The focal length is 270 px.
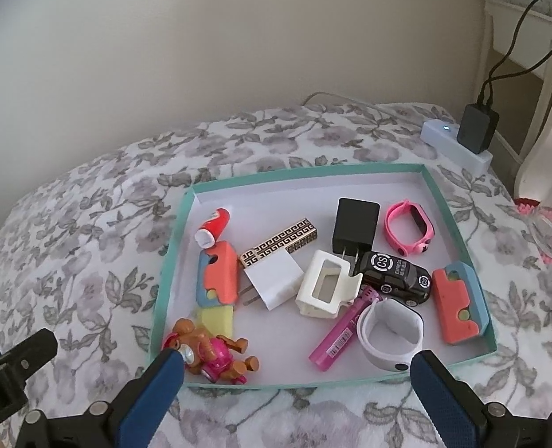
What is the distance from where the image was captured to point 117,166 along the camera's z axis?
20.09 inches

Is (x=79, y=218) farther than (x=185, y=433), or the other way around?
(x=79, y=218)

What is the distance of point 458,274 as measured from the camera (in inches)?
7.83

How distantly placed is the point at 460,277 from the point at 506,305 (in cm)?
7.8

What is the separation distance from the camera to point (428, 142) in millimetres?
374

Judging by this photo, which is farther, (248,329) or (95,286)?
(95,286)

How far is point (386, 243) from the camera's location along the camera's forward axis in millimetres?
264

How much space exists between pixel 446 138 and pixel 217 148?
363 mm

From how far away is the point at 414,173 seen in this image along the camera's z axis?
30.6 cm

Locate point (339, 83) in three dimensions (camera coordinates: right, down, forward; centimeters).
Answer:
(12.2, -29.1, 49.5)

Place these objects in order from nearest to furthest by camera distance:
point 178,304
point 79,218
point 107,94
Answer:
point 178,304 → point 79,218 → point 107,94

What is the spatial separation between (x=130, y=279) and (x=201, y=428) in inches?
7.83

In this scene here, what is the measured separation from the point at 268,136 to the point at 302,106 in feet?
0.511

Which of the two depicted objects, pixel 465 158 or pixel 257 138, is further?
pixel 257 138

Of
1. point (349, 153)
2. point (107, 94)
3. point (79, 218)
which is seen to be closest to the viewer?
point (349, 153)

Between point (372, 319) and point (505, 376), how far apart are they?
147 millimetres

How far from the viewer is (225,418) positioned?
18.3 cm

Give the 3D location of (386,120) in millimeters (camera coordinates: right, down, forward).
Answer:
(189, -192, 435)

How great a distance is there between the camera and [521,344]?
16.3 cm

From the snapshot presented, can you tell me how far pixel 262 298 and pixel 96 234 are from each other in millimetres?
322

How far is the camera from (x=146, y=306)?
0.271m

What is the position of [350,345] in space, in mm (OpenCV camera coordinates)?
(61, 99, 204)

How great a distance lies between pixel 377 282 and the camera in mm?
220
